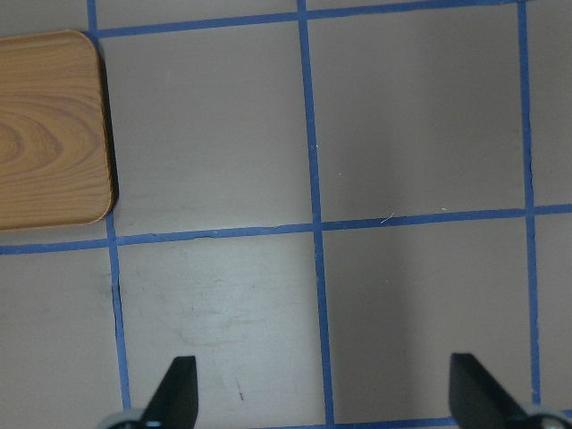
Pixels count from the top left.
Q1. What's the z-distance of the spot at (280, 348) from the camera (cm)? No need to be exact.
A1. ~49 cm

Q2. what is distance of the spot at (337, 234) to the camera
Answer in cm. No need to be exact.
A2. ~48 cm

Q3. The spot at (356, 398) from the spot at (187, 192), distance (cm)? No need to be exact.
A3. ~31 cm

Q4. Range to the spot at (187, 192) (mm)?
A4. ~481 mm

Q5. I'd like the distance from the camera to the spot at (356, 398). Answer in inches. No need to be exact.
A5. ~19 in

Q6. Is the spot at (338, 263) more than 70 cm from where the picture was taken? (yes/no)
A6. no

